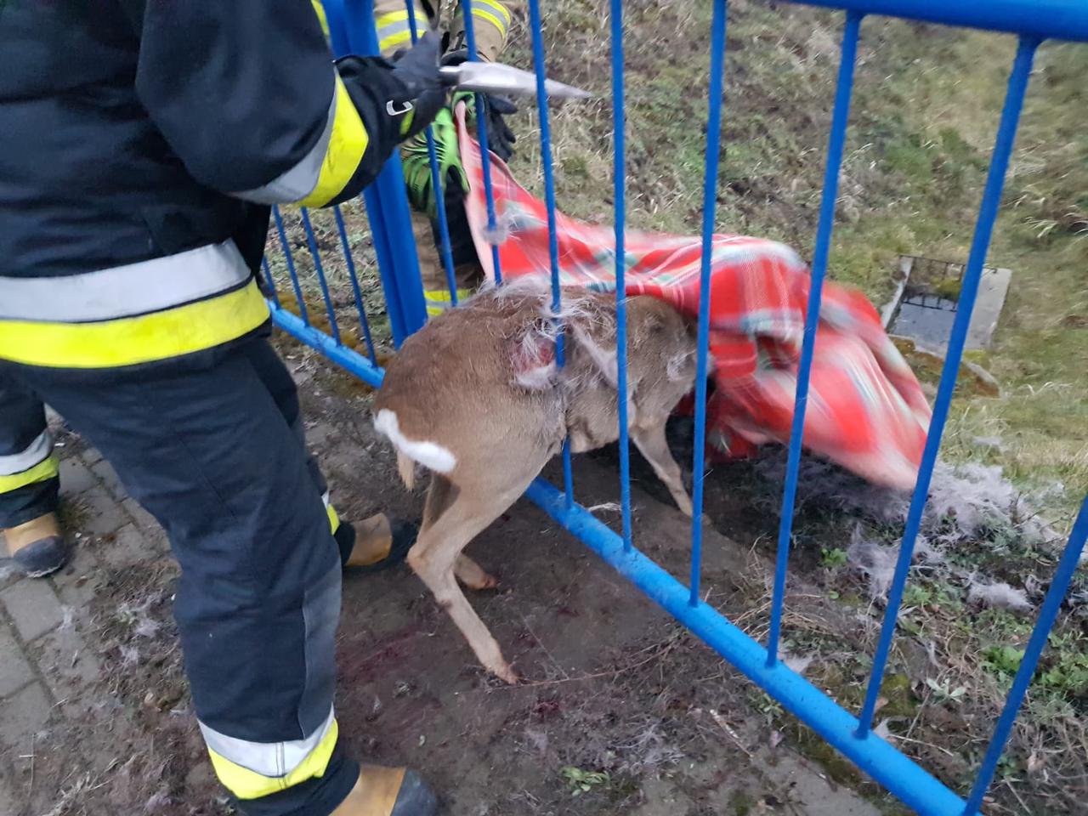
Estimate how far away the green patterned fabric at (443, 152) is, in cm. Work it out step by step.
Edge pixels: (449, 107), (430, 218)
Actual span ≈ 40.3 cm
Span in the image = √((449 − 430)² + (218 − 107)²) = 113 px
Focal length ≈ 770 px
Depth = focal length × actual span / span in the image = 770 × 40.3 / 113 = 274.6 cm
